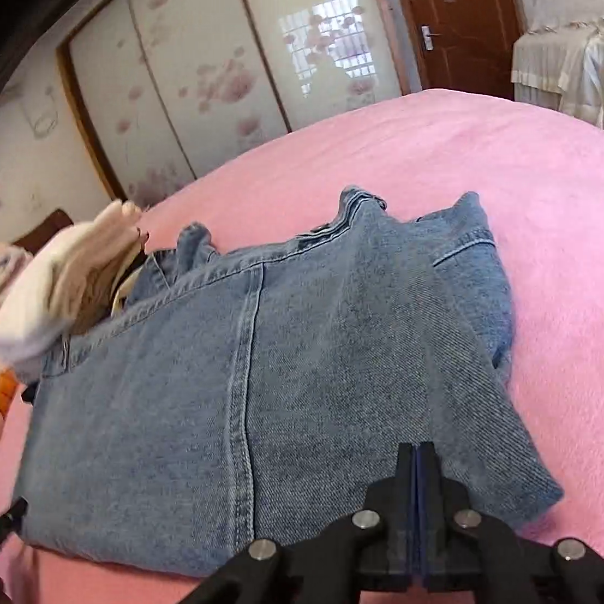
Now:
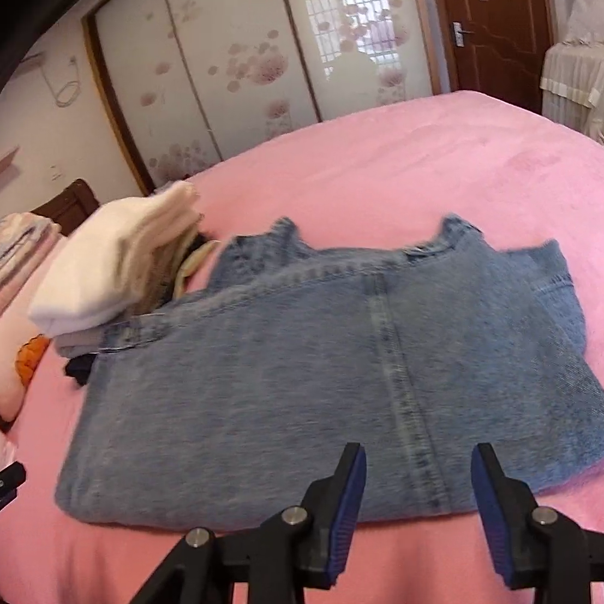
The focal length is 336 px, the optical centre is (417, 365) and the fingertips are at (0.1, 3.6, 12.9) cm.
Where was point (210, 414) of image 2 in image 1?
[88, 437]
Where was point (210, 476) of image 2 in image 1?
[78, 503]
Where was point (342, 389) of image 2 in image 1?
[185, 407]
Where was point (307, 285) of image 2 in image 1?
[194, 291]
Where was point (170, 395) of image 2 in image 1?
[73, 418]
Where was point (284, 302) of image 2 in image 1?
[171, 311]
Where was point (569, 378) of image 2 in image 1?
[457, 391]
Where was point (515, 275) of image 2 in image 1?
[411, 244]
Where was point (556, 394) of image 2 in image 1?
[442, 416]
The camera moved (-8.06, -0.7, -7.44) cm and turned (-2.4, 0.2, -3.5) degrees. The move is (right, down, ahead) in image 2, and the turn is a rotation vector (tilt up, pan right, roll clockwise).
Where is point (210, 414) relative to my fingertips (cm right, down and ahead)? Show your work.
Same point in image 1: (88, 437)
Lens distortion: too large to triangulate
Depth ≈ 22.6 cm
Right of the camera ≈ -16.3 cm
Down from the camera ≈ 3.9 cm
Offset = (right, down, depth) - fingertips = (-16.3, 3.9, 22.6) - (0.1, 3.6, 12.9) = (-16.4, 0.3, 9.7) cm
Between the fingers? no
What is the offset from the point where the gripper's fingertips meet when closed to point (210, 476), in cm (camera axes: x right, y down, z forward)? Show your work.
Same point in image 1: (78, 503)
Lens distortion: too large to triangulate
Depth ≈ 19.1 cm
Right of the camera ≈ -14.3 cm
Down from the camera ≈ 7.6 cm
Offset = (right, down, depth) - fingertips = (-14.3, 7.6, 19.1) - (0.1, 3.6, 12.9) = (-14.4, 4.0, 6.2) cm
Between the fingers? no
